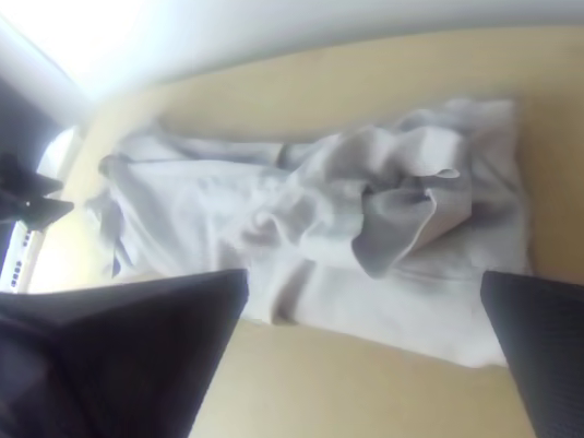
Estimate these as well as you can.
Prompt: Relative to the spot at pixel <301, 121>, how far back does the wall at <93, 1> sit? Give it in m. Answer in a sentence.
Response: The wall at <93, 1> sits 0.221m further back.

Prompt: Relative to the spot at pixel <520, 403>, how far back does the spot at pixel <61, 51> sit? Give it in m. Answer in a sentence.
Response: The spot at pixel <61, 51> sits 0.658m further back.

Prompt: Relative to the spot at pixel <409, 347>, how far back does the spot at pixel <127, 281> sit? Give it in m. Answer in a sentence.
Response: The spot at pixel <127, 281> sits 0.205m further back.

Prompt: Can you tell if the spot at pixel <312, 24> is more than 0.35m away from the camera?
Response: Yep

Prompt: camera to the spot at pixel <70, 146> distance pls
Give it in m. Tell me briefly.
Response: Maybe 0.742m.

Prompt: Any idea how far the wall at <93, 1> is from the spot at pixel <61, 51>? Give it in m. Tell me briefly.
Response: Around 0.341m, point to point.

